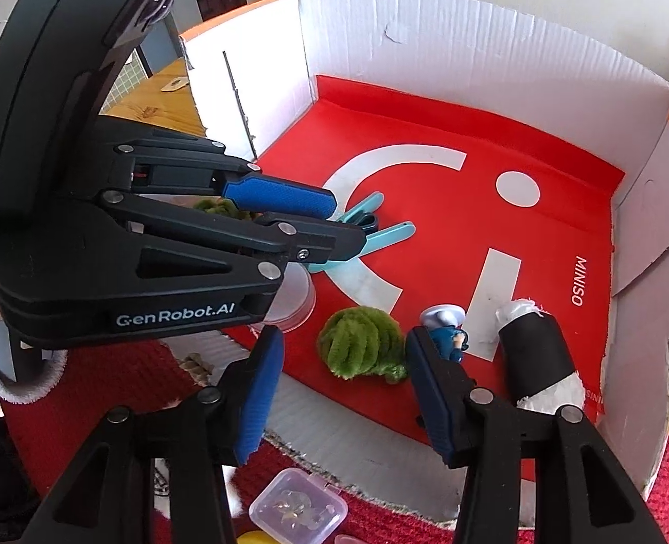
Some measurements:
In the actual world, the spot at (268, 144) is how far from the spot at (291, 60)? Measure in cm.
7.2
Length of the straight line joining the green fuzzy tuft near (361, 342) and the blue figurine near (448, 332)? Measure in cm.
3.8
distance from camera to the black roll near (535, 353)? Measure in cm.
10.9
